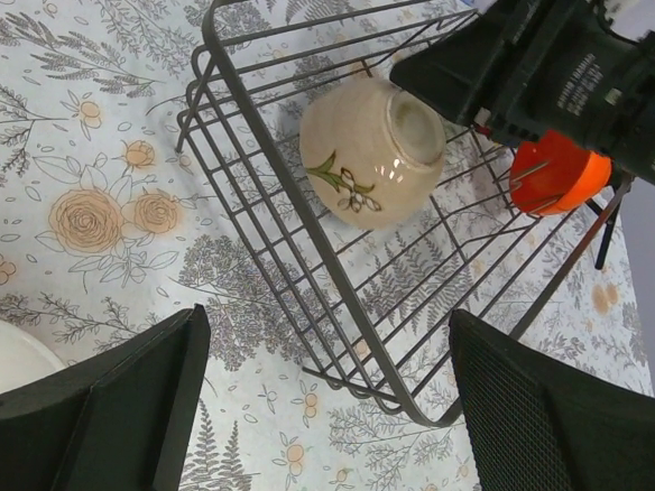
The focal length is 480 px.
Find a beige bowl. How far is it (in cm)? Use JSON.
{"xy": [370, 130], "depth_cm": 31.5}
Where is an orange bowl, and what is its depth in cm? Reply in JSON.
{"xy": [559, 170], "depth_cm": 45.0}
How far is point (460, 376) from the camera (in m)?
0.134
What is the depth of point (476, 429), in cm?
12.0
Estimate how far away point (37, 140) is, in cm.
27.4
